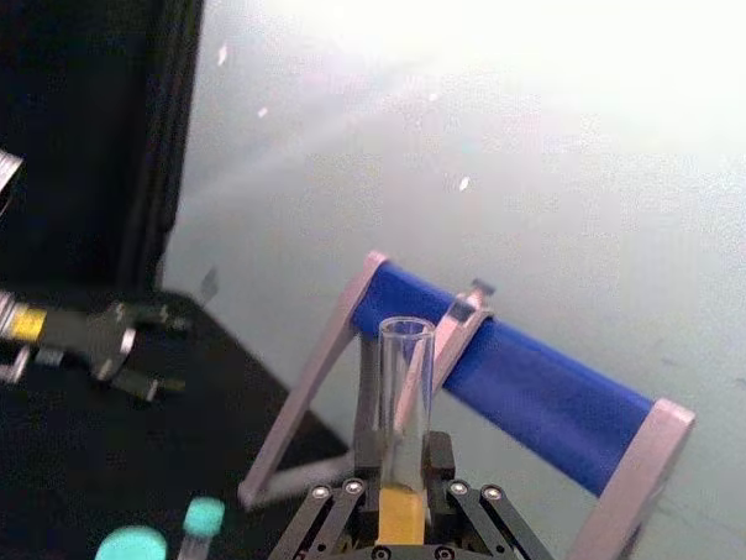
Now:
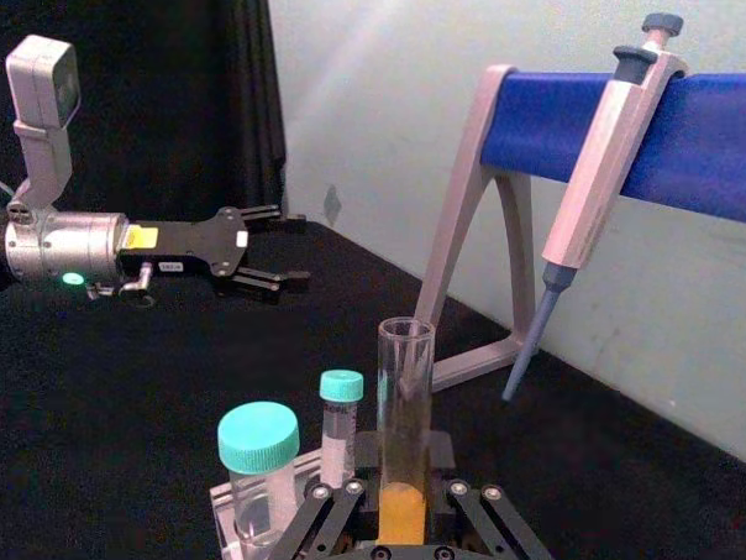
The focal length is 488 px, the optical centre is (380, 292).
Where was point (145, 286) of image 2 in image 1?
[17, 378]
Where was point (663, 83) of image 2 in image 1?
[478, 324]
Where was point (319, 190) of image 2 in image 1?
[199, 269]
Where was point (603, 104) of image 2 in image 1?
[439, 328]
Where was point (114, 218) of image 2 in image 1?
[3, 299]
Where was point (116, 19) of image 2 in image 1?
[31, 59]
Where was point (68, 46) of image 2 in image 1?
[17, 165]
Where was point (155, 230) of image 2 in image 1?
[41, 317]
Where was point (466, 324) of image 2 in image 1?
[312, 435]
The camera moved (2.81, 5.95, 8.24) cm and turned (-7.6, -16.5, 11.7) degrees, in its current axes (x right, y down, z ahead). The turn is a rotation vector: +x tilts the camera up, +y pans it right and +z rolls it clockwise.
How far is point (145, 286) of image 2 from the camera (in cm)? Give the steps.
In image 1: (17, 378)
Lens distortion: small
Corrected for the turn = (17, 378) rotated by (7.6, 16.5, -11.7) degrees = (219, 352)
Shift in x = 219 − 145 = 74 px
Pixels from centre = 219 − 380 = -161 px
Depth = (focal length × move right − pixels from centre × move ahead) / shift = (488 × 2.81 − (-161) × 8.24) / 74 = (1371.28 − (-1326.64)) / 74 = 2697.92 / 74 = 36.5 cm
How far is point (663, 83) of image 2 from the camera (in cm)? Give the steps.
In image 1: (478, 324)
Lens distortion: small
Corrected for the turn = (478, 324) rotated by (7.6, 16.5, -11.7) degrees = (636, 221)
Shift in y = 221 − 83 = 138 px
Pixels from centre = 221 − 292 = -71 px
Depth = (focal length × move down − pixels from centre × move ahead) / shift = (488 × 5.95 − (-71) × 8.24) / 138 = (2903.6 − (-585.04)) / 138 = 3488.64 / 138 = 25.3 cm
